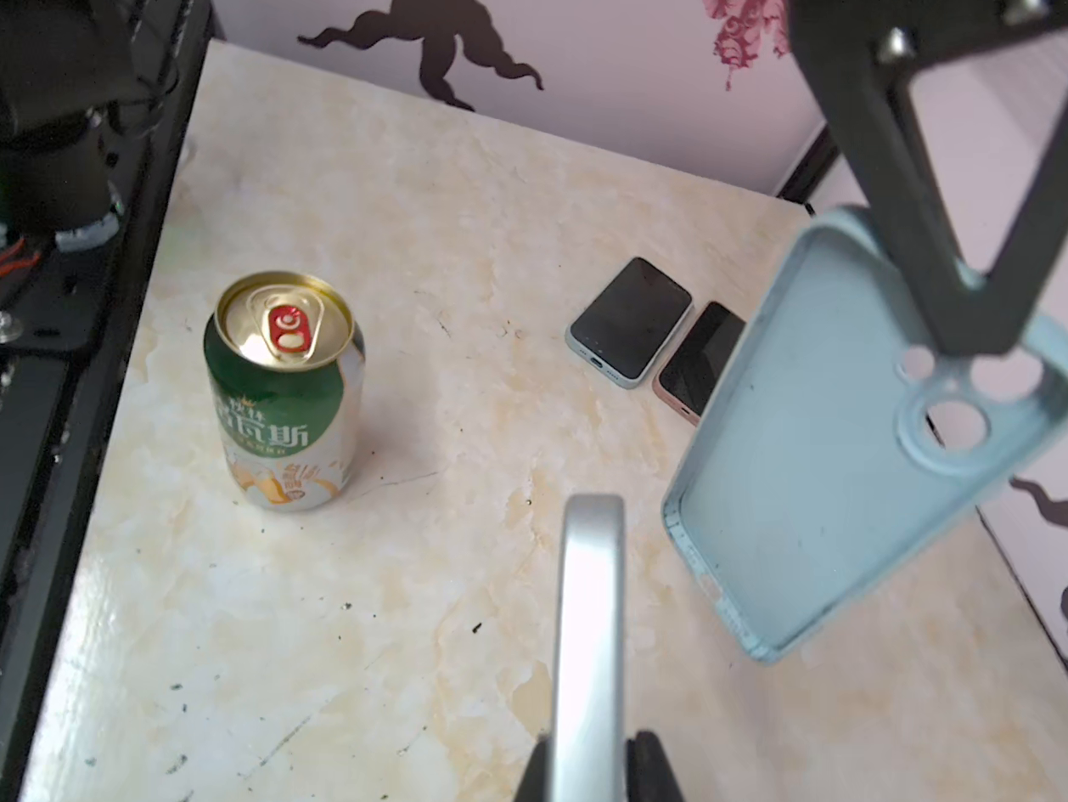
If we cropped this photo down to only its left half, would the light blue phone case near (815, 484) still be in it? no
Would nudging the camera rightward bring the light blue phone case near (815, 484) closer to the middle of the view? yes
